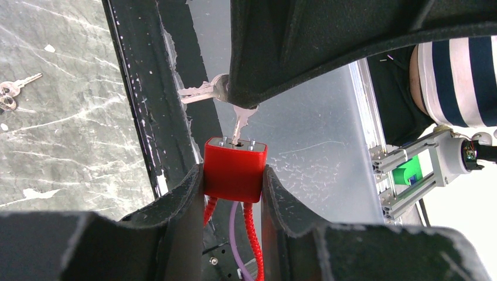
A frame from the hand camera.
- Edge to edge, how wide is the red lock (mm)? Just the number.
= 31
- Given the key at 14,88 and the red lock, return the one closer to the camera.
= red lock
